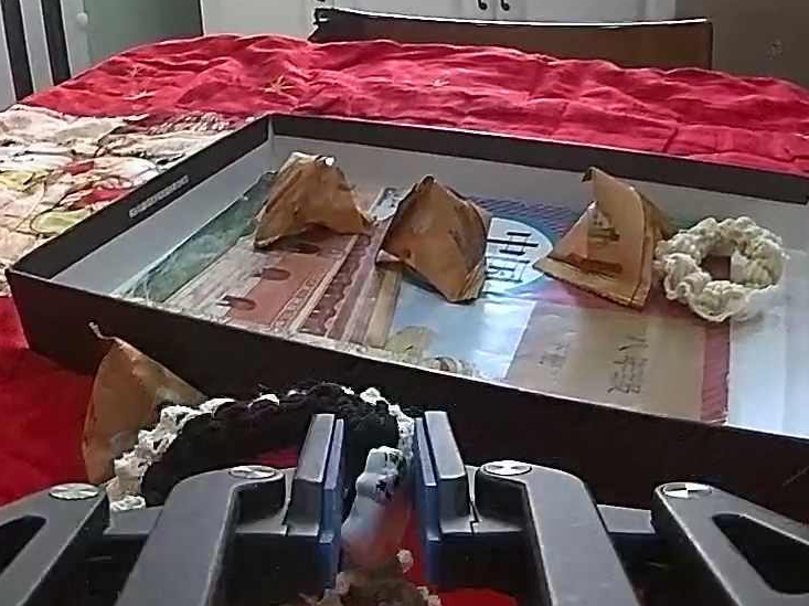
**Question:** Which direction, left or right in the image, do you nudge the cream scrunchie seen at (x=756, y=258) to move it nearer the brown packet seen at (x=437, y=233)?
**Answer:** left

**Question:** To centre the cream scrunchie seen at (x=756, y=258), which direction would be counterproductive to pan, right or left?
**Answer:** left

